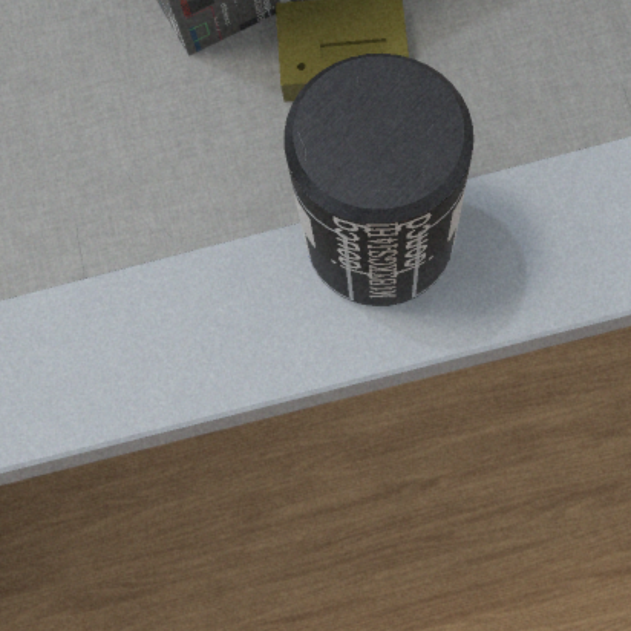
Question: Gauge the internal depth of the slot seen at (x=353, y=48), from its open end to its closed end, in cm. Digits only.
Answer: 0.3

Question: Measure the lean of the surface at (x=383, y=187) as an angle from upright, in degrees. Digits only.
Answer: 90

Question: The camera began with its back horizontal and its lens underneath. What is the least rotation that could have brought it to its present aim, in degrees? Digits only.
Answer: 18

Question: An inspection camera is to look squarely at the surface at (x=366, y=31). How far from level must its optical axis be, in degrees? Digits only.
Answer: 89

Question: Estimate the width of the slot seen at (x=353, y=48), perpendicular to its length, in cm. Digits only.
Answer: 0.8

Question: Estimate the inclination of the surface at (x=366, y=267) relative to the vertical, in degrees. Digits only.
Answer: 0

